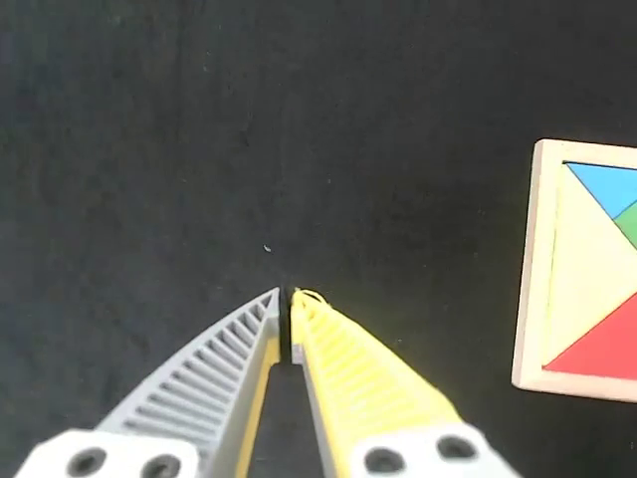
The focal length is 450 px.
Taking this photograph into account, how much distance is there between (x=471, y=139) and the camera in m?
0.224

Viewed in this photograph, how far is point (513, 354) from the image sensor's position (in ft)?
0.723

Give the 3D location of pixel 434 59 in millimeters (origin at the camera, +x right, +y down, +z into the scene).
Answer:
(63, -86, 225)

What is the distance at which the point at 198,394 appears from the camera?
0.089m

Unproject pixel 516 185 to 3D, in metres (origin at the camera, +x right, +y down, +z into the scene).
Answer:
(0.102, -0.024, 0.223)

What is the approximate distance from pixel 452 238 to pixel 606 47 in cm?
12.2

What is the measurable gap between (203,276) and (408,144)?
0.121 meters

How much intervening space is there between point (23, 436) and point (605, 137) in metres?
0.325

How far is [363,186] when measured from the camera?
224mm

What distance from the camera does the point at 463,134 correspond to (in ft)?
0.735

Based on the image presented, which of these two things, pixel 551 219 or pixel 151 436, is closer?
pixel 151 436

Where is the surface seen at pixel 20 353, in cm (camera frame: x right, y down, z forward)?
(-14.3, 5.9, 22.6)

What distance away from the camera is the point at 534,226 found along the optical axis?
0.710 feet

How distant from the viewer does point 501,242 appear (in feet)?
0.728

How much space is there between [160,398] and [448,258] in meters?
0.167

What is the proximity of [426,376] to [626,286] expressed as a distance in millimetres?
105

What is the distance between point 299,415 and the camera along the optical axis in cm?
22.2

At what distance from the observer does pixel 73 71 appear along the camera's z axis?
0.229 meters

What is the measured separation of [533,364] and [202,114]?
0.202 metres

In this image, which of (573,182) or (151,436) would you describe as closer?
(151,436)
